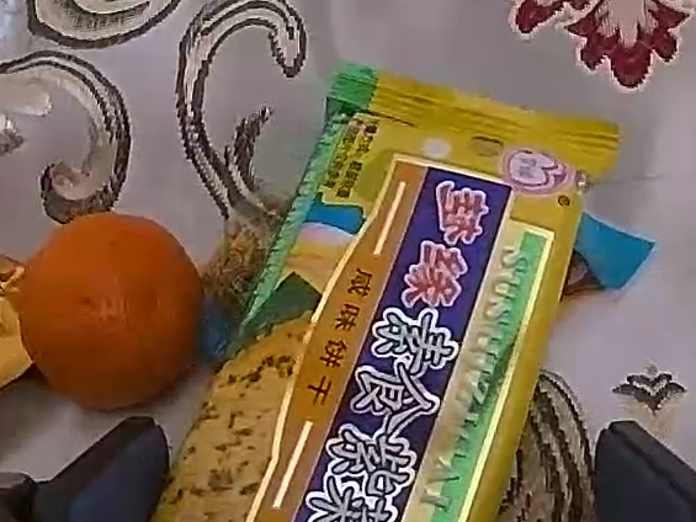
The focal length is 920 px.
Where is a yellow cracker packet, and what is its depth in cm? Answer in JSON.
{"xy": [340, 477], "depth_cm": 14.1}
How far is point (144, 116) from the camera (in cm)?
20.2
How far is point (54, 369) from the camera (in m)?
0.17
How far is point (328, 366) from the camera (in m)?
0.15
